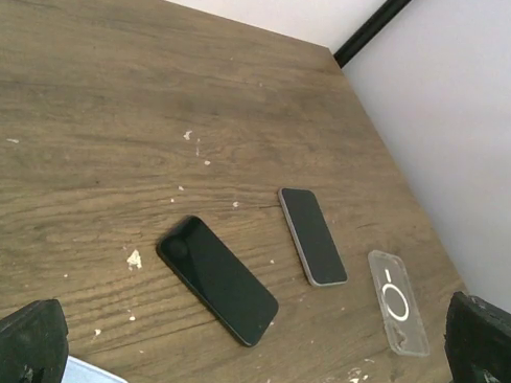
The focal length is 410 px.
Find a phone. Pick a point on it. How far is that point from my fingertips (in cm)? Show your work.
Where the fingertips would meet: pixel (255, 322), depth: about 9.5 cm
Phone: pixel (191, 250), depth: about 44.3 cm
Forward = object depth - fingertip depth = 44.3 - 9.5 = 34.8 cm
Right of the fingertips: about -6.7 cm
Down from the fingertips: about 4.9 cm
Distance = sqrt(forward^2 + right^2 + down^2) = sqrt(34.8^2 + (-6.7)^2 + 4.9^2) = 35.8 cm
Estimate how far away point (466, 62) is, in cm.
80.4
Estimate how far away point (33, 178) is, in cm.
39.1
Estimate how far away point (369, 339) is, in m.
0.53
